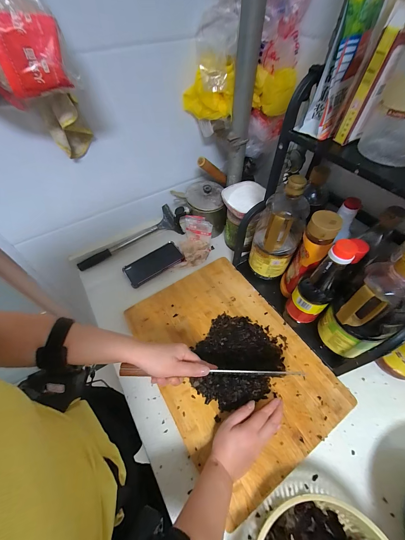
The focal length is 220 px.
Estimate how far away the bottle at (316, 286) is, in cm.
42.4
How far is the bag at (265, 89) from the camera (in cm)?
47.8
